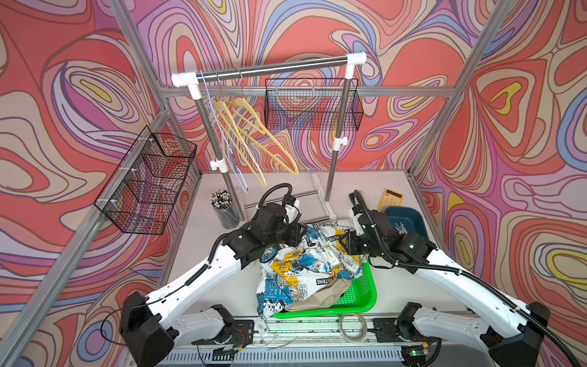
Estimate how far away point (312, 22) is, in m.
0.761
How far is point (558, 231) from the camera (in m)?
0.563
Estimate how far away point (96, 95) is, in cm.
63.2
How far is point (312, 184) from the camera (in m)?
1.141
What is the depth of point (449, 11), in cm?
73.7
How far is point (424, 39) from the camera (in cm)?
79.2
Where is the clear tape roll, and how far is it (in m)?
(342, 332), 0.732 m
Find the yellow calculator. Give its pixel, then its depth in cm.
(389, 198), 109.1 cm
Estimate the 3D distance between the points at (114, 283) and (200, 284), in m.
0.456
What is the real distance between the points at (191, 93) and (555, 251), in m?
0.996
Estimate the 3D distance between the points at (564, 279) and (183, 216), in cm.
133.2
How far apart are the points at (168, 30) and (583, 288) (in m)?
1.370
